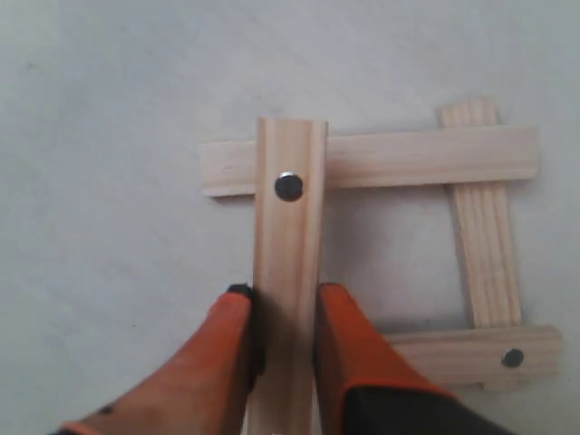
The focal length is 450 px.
Determine whether the surface at 372,17 is positioned at a distance of less than 2 inches from the camera. -> No.
is the holed wooden stick at pixel 291,207 more distant from the lens than the surface at 75,355 -> No.
Please tell me the depth of the plain stick at pixel 417,159 as seen from the camera. Give it in inches. No need to be exact. Write numbers in words. -> Six inches.
